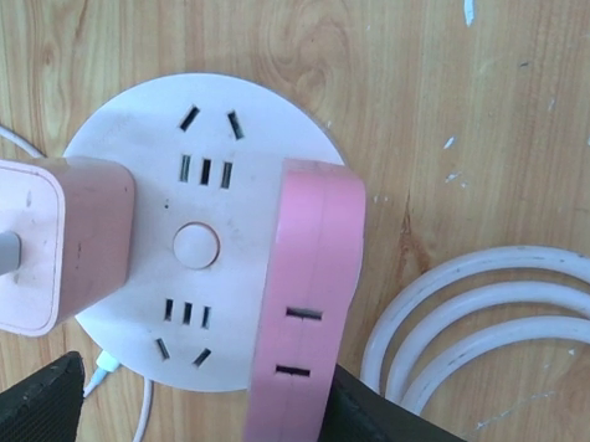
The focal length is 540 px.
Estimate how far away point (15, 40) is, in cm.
18.8
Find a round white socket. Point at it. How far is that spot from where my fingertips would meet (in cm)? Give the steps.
Where the fingertips would meet: at (195, 365), depth ≈ 14.9 cm
Round white socket: at (200, 130), depth ≈ 15.5 cm
Ahead = object depth - fingertip depth = 15.5 - 14.9 = 0.6 cm
Right of the fingertips ≈ 0.1 cm
Down from the fingertips ≈ -6.7 cm
Total distance = sqrt(ahead^2 + right^2 + down^2) = sqrt(0.6^2 + 0.1^2 + (-6.7)^2) = 6.7 cm
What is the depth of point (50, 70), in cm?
18.8
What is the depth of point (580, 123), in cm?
15.8
